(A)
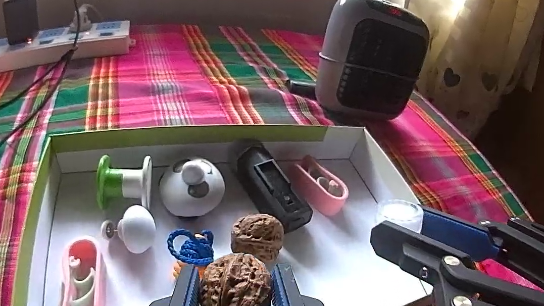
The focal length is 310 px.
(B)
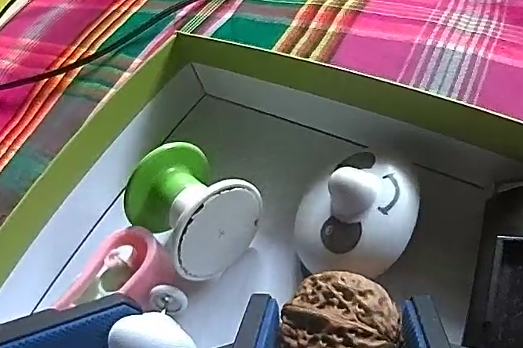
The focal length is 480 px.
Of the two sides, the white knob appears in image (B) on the right.
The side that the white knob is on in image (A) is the left.
